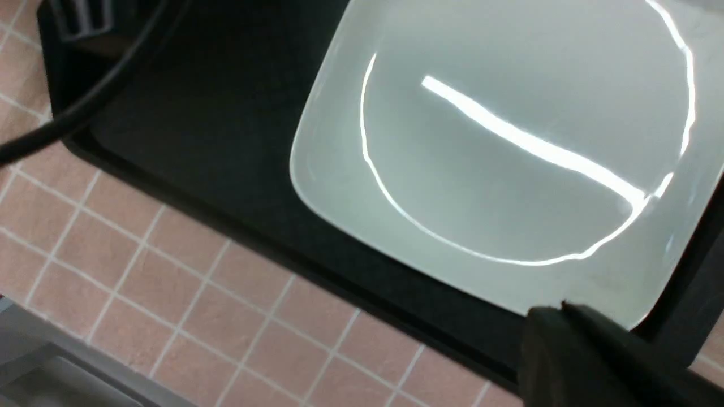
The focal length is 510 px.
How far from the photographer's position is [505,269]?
0.321 m

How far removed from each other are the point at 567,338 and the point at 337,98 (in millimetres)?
244

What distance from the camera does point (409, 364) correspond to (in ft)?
1.113

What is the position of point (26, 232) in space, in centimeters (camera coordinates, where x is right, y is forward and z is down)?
(-22.5, 33.5, 1.3)

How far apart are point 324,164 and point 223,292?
10.9 cm

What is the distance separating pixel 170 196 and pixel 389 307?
0.514ft

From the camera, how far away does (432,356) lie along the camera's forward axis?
0.338 meters

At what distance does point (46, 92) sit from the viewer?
12.93 inches

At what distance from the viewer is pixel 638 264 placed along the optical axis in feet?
1.038

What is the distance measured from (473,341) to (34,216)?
0.296 meters

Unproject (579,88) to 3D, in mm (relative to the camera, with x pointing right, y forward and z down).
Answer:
(126, 314, -76)

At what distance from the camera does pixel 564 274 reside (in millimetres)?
319

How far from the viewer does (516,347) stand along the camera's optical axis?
330 mm

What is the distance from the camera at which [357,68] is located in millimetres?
315

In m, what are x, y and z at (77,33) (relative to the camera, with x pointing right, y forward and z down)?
(-0.169, 0.295, -0.103)

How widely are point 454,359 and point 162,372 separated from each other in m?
0.193

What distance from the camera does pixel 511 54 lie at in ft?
1.032

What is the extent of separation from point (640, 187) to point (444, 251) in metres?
0.125
